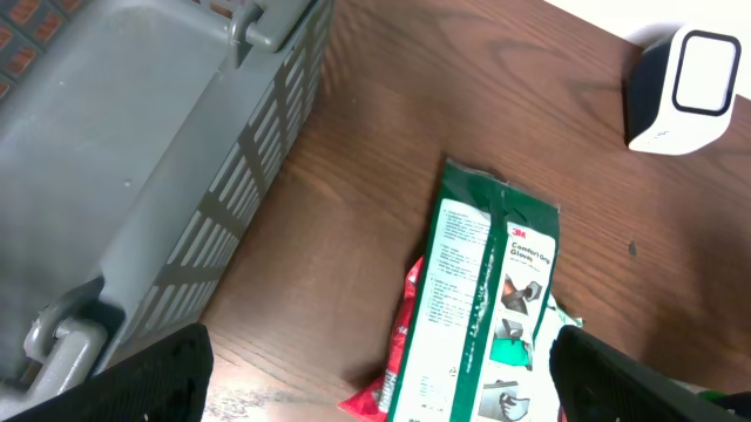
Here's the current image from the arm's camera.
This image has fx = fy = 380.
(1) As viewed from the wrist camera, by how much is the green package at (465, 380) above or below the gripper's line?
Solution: 205 mm down.
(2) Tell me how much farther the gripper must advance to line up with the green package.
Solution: 162 mm.
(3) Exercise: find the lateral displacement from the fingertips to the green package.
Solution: 76 mm right.
